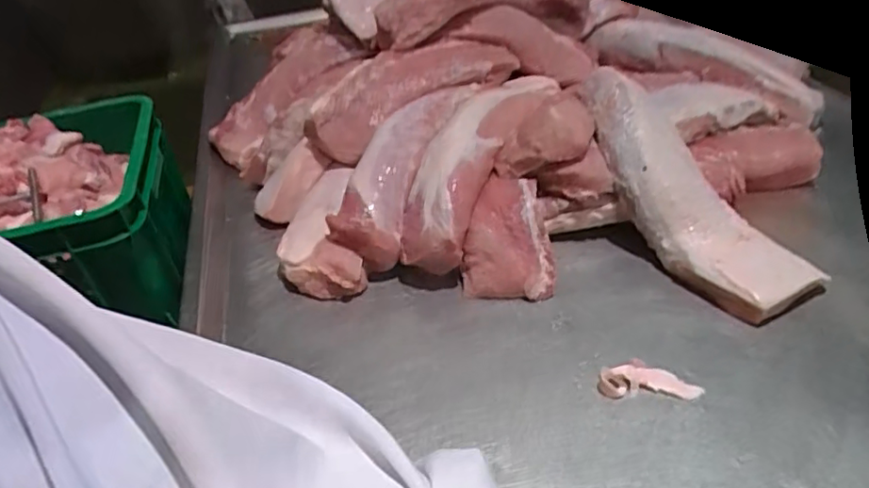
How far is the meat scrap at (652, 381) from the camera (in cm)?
64.7
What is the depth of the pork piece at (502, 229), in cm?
81.6
